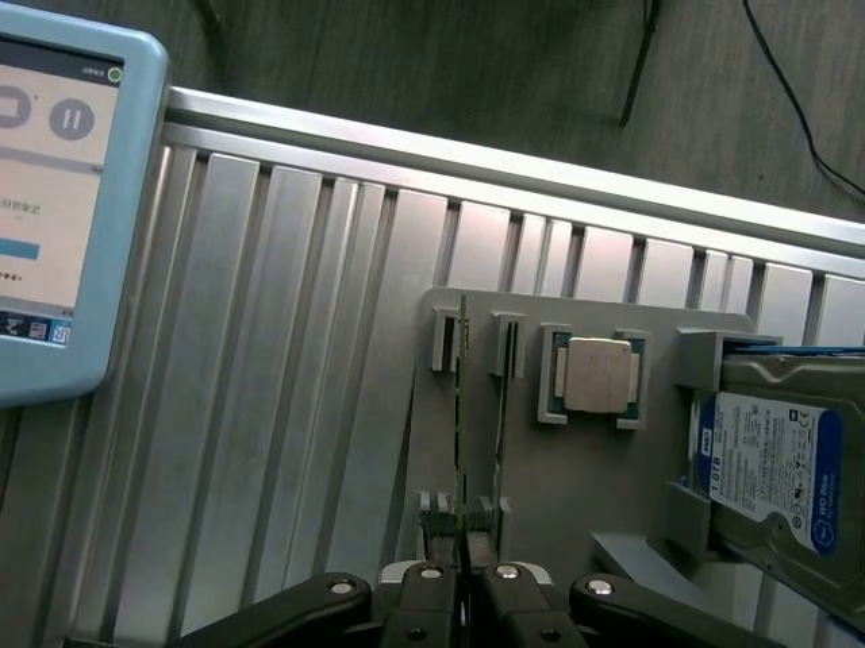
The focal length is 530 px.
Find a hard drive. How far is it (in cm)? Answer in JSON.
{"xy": [779, 448], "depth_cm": 24.3}
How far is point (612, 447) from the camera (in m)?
0.325
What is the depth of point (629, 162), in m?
1.218
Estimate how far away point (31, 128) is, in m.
0.295
